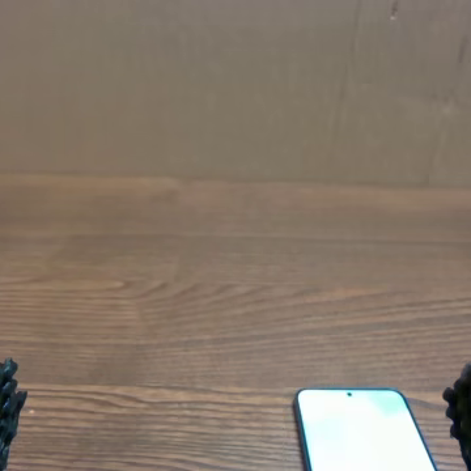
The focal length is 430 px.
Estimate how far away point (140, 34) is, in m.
0.54
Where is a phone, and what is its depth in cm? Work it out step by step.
Pixel: (357, 425)
Endpoints: (300, 429), (418, 429)
Span in pixels = 418 - 300 = 118 px
True span ≈ 7.6 cm
Depth = focal length * true span / span in pixels = 430 * 7.6 / 118 = 27.7 cm
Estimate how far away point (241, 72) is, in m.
0.56
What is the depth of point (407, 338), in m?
0.35
